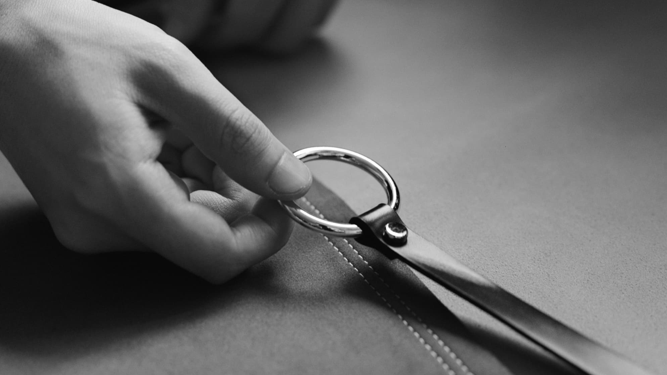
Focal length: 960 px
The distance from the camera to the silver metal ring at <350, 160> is 377mm.
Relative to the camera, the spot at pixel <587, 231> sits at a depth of 384mm.
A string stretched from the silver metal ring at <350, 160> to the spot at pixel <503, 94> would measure 133mm.
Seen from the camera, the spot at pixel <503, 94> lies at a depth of 478mm.
